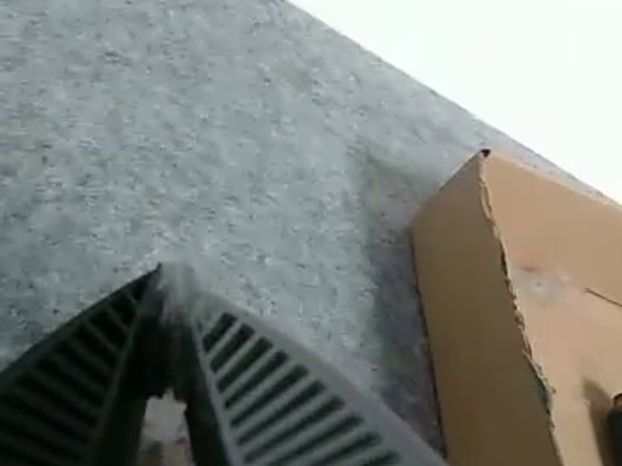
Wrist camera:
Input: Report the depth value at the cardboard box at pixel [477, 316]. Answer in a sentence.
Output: The camera sees the cardboard box at pixel [477, 316] at a depth of 29.8 centimetres.
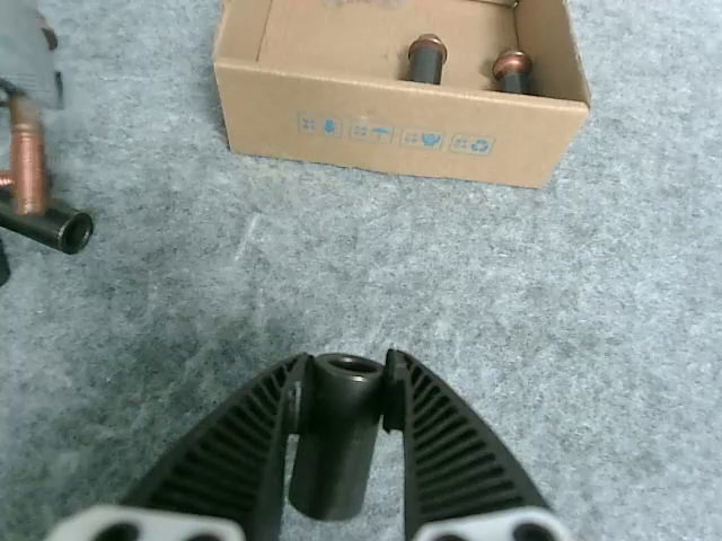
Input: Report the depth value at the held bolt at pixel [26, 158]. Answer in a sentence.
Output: The camera sees the held bolt at pixel [26, 158] at a depth of 16.9 centimetres.
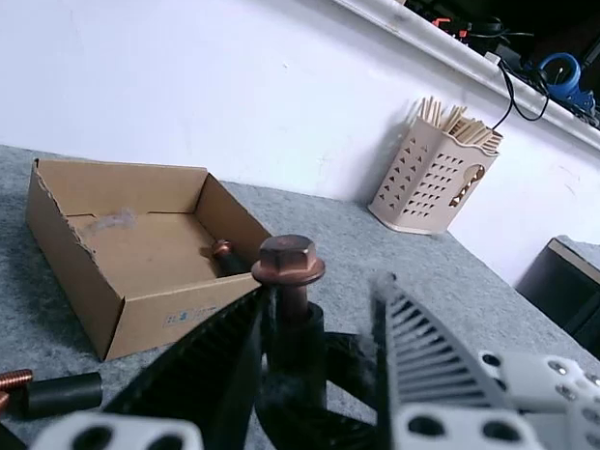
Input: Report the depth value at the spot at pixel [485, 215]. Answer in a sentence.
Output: The camera sees the spot at pixel [485, 215] at a depth of 90.6 centimetres.
